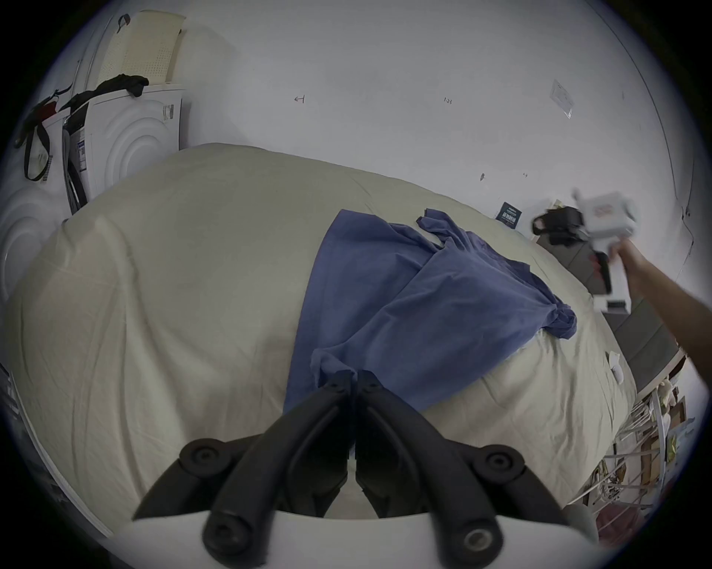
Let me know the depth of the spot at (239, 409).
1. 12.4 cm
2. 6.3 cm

1.

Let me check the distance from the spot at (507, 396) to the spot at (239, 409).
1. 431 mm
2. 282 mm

2.

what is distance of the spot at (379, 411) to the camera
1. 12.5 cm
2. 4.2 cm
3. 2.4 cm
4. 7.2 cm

4.

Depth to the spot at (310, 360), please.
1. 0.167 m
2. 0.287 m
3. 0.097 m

1.

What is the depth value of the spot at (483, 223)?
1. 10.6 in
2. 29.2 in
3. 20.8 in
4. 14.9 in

2.

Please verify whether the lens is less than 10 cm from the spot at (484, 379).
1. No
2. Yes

1.

